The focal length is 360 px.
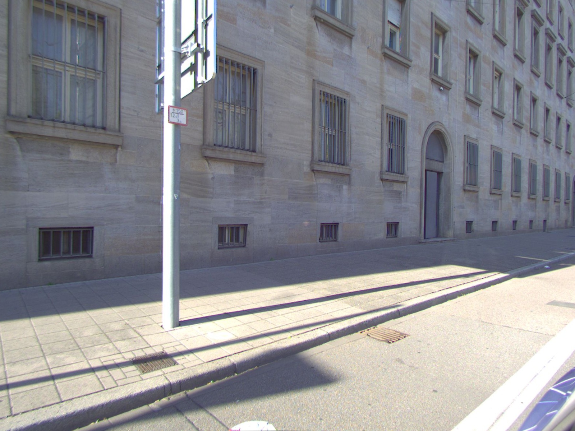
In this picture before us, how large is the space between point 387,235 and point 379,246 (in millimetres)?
886

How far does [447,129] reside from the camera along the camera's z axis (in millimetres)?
15005

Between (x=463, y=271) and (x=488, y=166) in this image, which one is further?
(x=488, y=166)

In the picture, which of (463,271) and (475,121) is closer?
(463,271)

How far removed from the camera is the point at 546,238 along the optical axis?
18251mm

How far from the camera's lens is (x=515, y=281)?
796 centimetres

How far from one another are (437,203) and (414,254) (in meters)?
5.46

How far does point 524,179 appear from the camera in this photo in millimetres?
22083

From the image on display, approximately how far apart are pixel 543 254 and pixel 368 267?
780 centimetres

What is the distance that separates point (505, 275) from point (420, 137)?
6.81 metres

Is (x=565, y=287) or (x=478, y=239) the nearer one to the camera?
(x=565, y=287)

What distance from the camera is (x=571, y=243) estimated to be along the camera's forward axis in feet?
54.3

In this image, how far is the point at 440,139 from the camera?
1522cm

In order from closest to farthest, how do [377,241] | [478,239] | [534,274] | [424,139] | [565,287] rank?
[565,287] < [534,274] < [377,241] < [424,139] < [478,239]

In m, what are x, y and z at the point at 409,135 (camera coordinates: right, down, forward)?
(4.65, -2.82, 13.06)

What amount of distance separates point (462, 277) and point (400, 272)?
1.28 meters

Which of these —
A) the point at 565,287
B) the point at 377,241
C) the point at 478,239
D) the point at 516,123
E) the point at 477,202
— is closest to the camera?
the point at 565,287

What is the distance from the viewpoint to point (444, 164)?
15507 millimetres

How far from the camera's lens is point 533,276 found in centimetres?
879

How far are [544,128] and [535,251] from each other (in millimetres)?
16365

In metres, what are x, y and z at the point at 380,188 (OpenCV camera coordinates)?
(3.30, -0.87, 11.99)

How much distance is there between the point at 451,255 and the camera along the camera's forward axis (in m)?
10.7

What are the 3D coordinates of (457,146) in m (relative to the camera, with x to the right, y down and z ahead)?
(7.69, -2.91, 15.74)
